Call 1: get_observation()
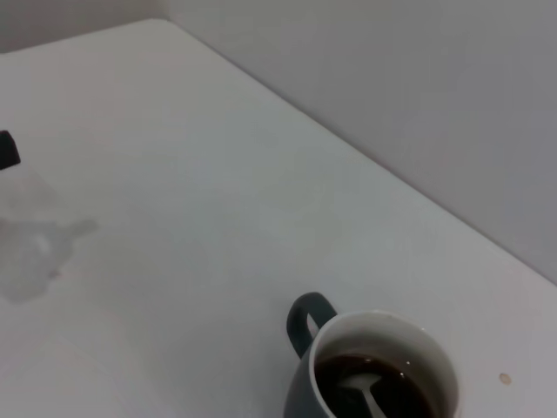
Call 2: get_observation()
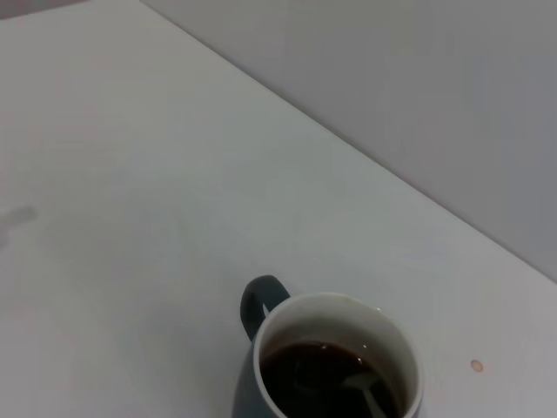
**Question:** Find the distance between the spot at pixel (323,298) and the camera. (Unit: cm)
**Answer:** 26.7 cm

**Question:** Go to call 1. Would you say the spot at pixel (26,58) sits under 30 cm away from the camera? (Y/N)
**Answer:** N

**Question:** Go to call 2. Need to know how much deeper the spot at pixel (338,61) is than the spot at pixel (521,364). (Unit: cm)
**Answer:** 11.3 cm

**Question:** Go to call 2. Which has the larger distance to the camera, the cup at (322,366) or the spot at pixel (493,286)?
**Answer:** the spot at pixel (493,286)

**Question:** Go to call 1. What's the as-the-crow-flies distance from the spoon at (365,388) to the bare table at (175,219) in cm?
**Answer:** 22.3 cm

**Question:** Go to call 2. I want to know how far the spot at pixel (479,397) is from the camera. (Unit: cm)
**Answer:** 33.6 cm

